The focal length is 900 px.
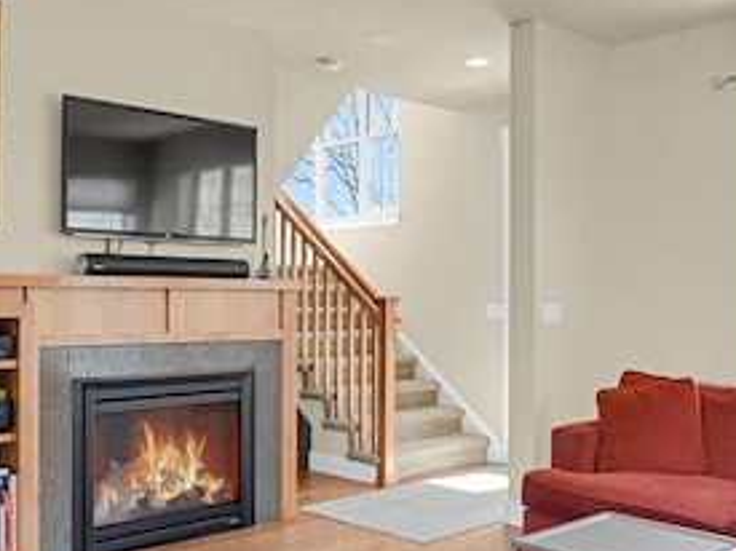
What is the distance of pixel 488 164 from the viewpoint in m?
7.00

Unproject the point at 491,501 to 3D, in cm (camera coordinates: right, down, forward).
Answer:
(75, 138, 545)

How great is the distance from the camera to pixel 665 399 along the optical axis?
4.13 meters

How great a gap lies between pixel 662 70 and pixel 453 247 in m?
2.39

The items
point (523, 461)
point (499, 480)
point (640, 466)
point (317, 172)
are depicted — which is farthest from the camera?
point (317, 172)

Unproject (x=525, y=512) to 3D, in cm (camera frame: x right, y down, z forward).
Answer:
(72, 108, 408)

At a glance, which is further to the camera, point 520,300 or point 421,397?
point 421,397

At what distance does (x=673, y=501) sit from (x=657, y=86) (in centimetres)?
278

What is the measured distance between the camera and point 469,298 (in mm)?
7097

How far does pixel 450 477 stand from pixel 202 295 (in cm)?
249

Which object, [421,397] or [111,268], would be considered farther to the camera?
[421,397]

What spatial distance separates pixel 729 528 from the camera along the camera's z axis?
3.31 metres

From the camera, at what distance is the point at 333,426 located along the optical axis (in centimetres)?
641

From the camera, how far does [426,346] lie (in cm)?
740

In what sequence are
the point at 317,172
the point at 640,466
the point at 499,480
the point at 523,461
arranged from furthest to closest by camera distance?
1. the point at 317,172
2. the point at 499,480
3. the point at 523,461
4. the point at 640,466

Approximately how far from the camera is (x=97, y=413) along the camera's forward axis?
429cm

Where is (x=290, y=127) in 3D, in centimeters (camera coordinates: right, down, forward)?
(-54, -104, 638)

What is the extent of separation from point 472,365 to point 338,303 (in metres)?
1.27

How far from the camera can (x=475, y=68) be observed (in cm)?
597

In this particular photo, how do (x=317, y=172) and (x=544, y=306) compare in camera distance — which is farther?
(x=317, y=172)

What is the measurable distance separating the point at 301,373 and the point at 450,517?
6.29ft

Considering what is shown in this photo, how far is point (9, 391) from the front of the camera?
4.01 meters

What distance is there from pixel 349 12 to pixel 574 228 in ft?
5.86
